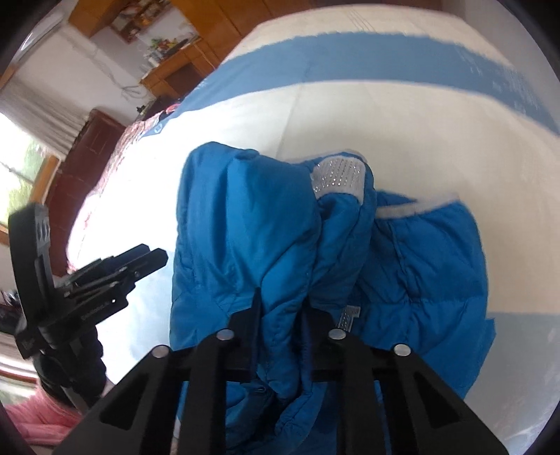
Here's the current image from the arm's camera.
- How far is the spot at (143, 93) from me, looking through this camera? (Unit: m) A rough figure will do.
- About 1.85m.
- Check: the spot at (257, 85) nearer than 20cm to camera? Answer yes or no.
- no
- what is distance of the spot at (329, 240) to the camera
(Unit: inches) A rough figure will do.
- I'd estimate 5in.
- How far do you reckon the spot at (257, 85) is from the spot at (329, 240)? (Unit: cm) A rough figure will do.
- Best guess: 45cm.
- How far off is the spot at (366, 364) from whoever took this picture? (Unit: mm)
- Approximately 62mm.
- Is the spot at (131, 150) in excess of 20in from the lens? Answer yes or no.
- yes
